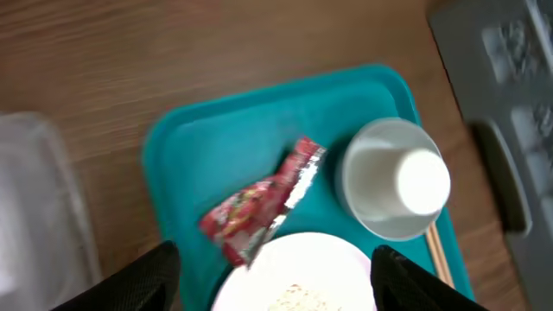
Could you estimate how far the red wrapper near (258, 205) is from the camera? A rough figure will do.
roughly 0.28 meters
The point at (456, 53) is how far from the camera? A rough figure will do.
roughly 0.35 meters
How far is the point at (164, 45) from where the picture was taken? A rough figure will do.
roughly 0.28 meters
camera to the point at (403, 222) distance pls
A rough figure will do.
roughly 0.28 meters
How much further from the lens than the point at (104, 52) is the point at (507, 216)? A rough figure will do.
roughly 0.09 meters
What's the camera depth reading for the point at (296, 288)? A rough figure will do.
roughly 0.28 meters
